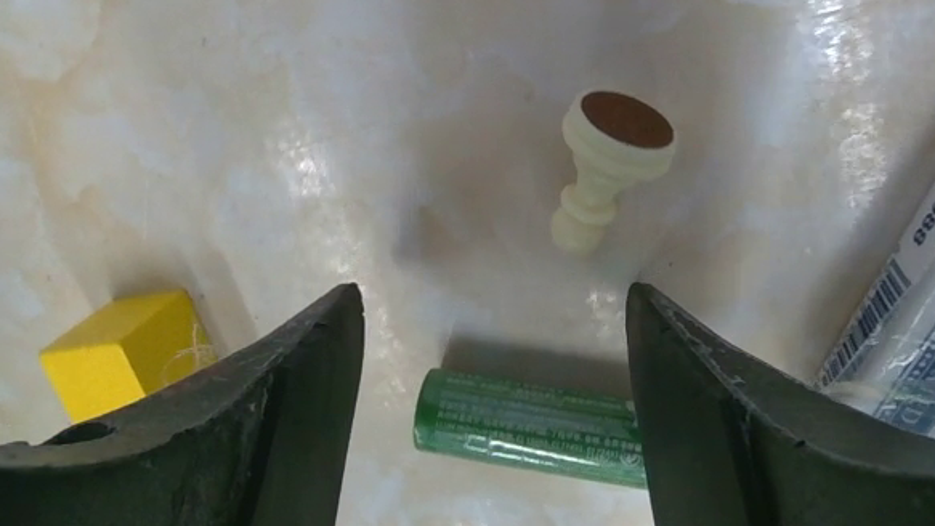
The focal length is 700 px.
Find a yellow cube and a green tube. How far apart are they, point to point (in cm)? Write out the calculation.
Yellow cube: at (137, 347), depth: about 15.8 cm
Green tube: at (486, 419), depth: about 15.2 cm
Difference across the image: about 8.2 cm
Depth difference = 15.8 - 15.2 = 0.6 cm
Straight-line distance = sqrt(difference across the image^2 + depth difference^2) = sqrt(8.2^2 + 0.6^2) = 8.2 cm
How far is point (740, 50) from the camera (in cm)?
12.8
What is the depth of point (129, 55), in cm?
15.4
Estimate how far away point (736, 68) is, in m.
0.129
